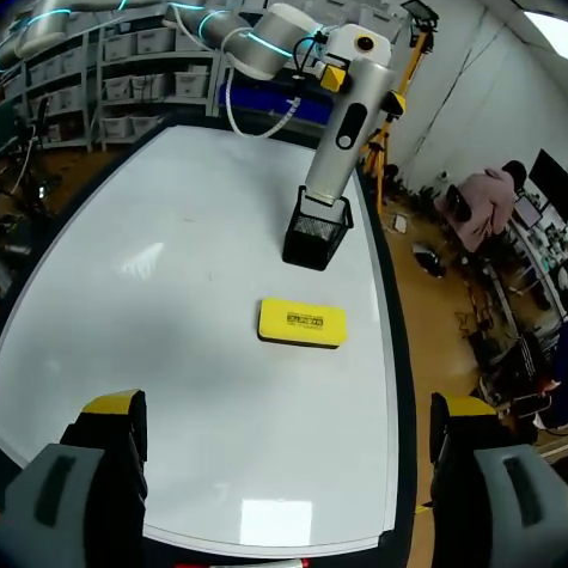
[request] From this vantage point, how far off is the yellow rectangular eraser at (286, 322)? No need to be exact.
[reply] about 30 cm
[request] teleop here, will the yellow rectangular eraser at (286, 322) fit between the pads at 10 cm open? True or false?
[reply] true
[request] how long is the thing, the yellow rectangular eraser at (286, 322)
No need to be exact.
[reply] about 11 cm
